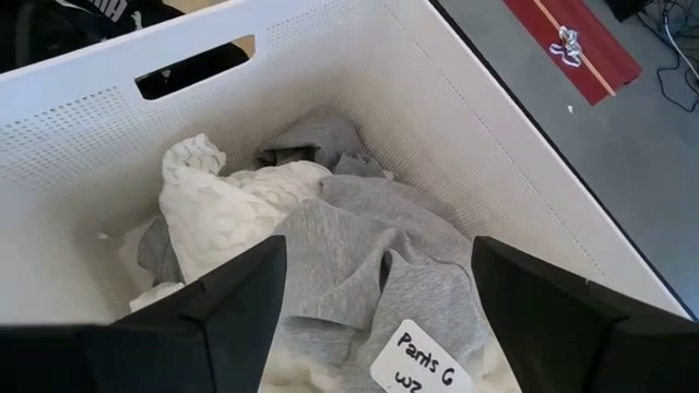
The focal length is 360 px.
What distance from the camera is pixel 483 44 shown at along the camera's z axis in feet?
5.823

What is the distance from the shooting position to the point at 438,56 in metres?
0.256

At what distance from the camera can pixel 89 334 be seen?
0.035 m

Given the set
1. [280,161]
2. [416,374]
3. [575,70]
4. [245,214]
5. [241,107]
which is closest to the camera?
[416,374]

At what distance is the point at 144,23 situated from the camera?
0.358m

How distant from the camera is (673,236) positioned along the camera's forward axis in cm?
167.6

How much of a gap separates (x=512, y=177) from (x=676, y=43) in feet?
9.303

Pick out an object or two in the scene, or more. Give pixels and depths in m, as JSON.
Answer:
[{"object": "grey garment", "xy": [371, 251], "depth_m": 0.224}, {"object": "paper label", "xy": [426, 360], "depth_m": 0.192}]

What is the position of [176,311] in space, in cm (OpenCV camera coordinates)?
(-3.0, 2.0, 6.2)

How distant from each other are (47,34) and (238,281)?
0.373 m

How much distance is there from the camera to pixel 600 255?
23.4cm

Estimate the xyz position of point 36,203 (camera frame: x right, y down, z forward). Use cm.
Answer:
(-20.2, 0.5, 22.8)

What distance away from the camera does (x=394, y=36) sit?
277 mm

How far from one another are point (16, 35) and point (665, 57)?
2.913m

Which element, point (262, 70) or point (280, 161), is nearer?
point (262, 70)

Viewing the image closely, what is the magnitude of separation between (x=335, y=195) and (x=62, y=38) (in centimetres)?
28.8

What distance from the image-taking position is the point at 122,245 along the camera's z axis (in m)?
0.329
